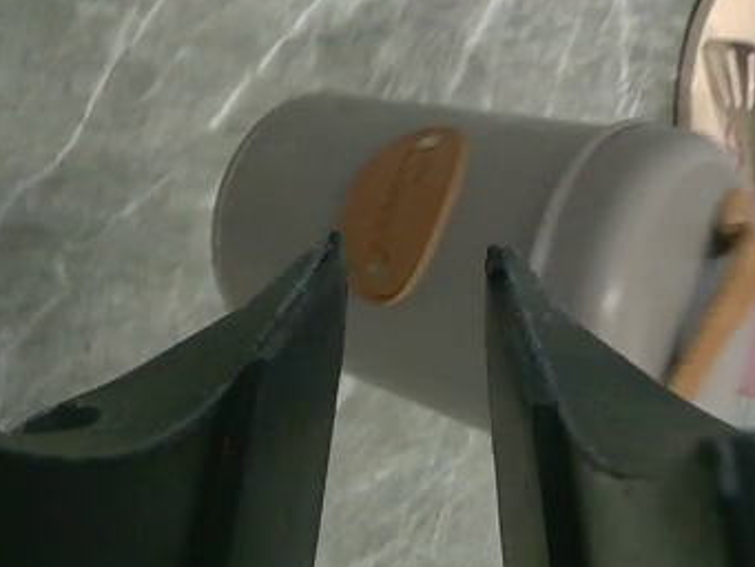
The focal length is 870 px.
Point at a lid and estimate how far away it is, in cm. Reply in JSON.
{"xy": [625, 229], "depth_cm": 22.1}
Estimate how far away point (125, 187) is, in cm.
28.6
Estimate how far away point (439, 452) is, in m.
0.432
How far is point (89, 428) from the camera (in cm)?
7.1
